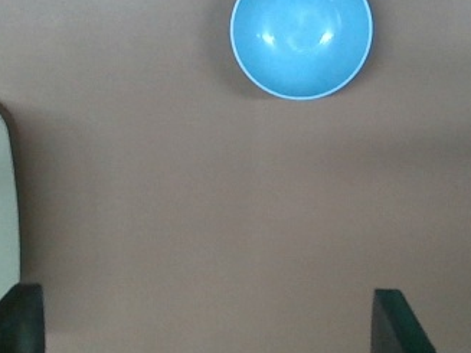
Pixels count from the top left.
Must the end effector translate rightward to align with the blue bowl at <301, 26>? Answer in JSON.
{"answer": true}

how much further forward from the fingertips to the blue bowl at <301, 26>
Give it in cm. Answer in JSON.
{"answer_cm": 42.3}

